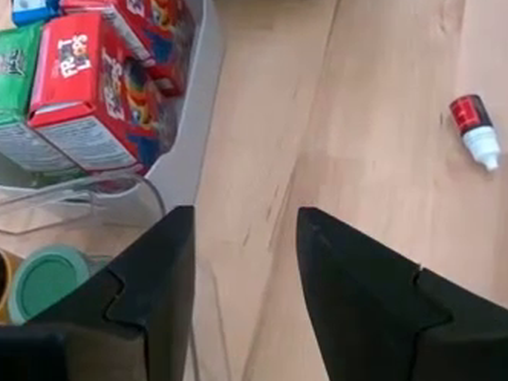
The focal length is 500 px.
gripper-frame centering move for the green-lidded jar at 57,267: left 3.2 inches, down 3.2 inches
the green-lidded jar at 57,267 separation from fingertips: 6.3 inches
